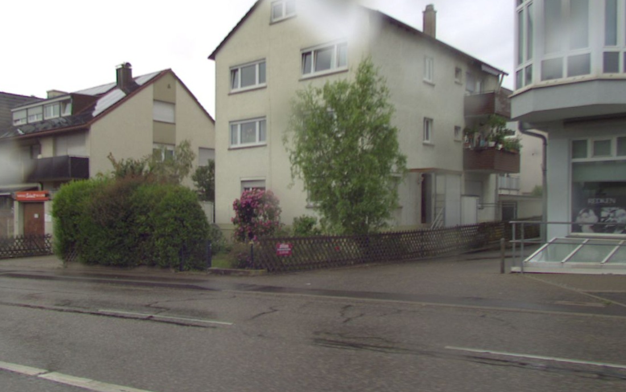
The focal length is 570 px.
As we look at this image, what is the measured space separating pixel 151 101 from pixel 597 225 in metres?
26.5

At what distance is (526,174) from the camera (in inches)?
1729

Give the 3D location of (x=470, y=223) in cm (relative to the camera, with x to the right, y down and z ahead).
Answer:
(728, 129, 2786)

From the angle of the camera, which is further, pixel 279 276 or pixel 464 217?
pixel 464 217

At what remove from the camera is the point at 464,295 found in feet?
34.6

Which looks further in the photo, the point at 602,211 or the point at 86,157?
the point at 86,157

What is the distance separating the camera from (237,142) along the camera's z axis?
2778 centimetres

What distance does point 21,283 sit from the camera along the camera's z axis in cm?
1427

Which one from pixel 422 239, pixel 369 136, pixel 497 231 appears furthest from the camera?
pixel 497 231

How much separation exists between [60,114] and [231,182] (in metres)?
14.7

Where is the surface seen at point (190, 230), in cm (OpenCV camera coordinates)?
(-347, 94, 1570)

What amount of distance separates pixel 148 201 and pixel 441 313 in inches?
380

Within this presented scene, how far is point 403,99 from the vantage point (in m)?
25.5

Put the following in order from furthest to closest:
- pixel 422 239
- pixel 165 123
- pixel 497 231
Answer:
pixel 165 123 → pixel 497 231 → pixel 422 239

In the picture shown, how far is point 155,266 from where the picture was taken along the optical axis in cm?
1592

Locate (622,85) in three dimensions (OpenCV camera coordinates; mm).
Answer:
(6574, -2285, 13314)

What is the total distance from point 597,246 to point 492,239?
1061 cm

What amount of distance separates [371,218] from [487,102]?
45.5ft

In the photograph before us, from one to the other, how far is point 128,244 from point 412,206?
1395 cm

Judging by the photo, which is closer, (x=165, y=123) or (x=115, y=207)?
(x=115, y=207)

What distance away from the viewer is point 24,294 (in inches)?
464

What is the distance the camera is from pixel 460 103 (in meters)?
30.1

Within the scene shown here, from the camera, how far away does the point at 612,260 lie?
13076mm
